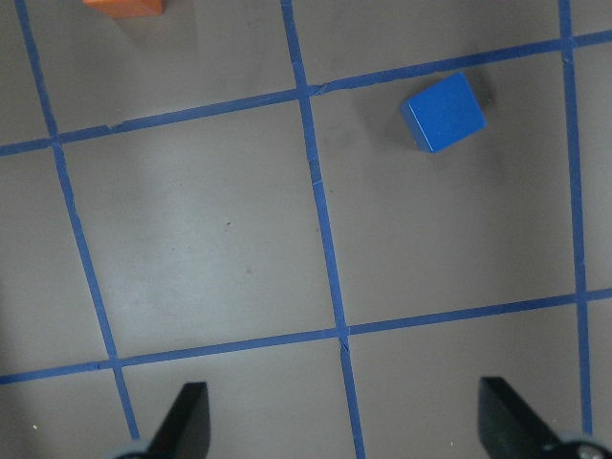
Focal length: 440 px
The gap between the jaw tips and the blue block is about 27 cm.
